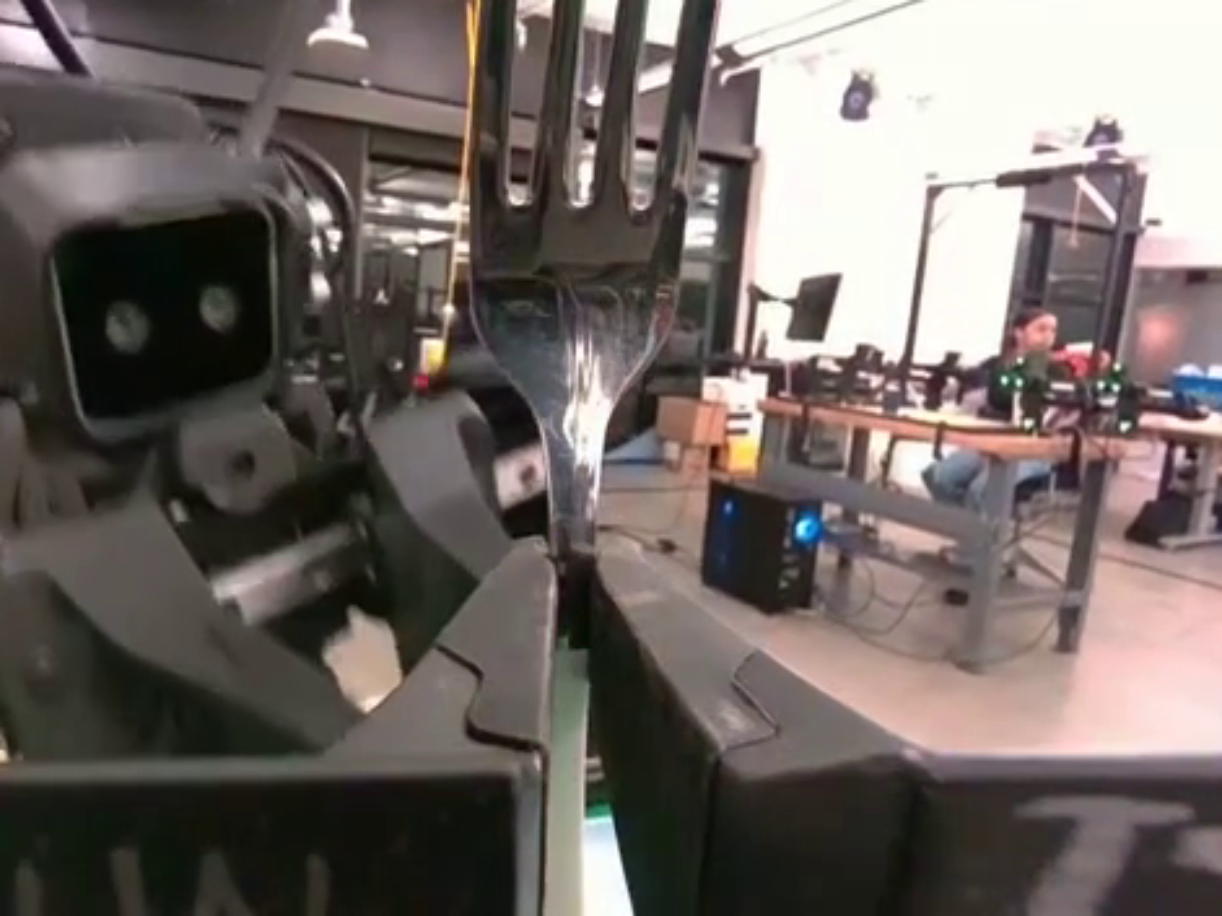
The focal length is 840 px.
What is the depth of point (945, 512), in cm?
292.9
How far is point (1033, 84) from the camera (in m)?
4.73
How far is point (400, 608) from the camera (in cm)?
15.0
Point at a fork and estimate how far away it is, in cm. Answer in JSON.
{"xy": [577, 258], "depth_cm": 10.7}
